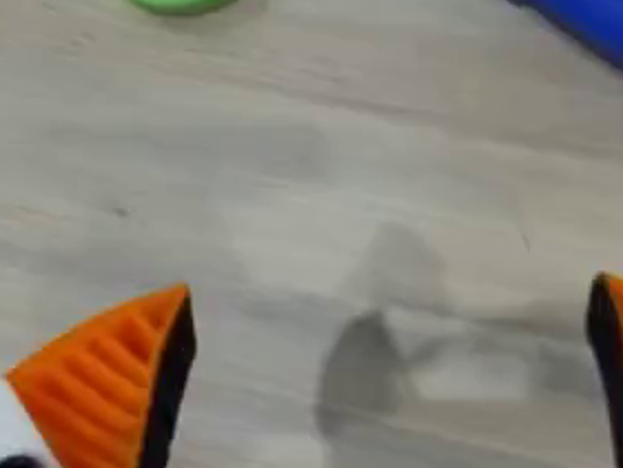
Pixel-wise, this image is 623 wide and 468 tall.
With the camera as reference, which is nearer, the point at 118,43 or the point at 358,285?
the point at 358,285

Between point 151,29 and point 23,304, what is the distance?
156 millimetres

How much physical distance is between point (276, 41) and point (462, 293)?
159 mm

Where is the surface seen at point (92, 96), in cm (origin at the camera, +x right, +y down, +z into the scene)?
(-11.3, -7.1, 43.2)

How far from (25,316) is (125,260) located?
0.059 metres

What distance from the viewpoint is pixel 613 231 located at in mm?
382

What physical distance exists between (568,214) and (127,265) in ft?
0.727

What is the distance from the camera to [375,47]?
410 millimetres

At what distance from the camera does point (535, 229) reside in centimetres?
38.8

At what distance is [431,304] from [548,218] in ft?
0.233

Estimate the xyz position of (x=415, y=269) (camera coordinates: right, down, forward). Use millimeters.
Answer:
(51, 17, 395)

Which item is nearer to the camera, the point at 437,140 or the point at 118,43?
the point at 437,140

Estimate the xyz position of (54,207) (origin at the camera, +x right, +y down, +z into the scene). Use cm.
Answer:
(-13.2, -1.3, 42.9)

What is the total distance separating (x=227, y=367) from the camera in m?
0.406

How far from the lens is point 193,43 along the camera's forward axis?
1.398 ft

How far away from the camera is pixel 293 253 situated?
0.406 metres

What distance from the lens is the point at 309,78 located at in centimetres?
41.4

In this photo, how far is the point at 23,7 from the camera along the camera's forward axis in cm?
44.3

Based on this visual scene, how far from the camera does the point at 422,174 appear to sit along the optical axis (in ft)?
1.311

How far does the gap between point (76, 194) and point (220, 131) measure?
0.081m
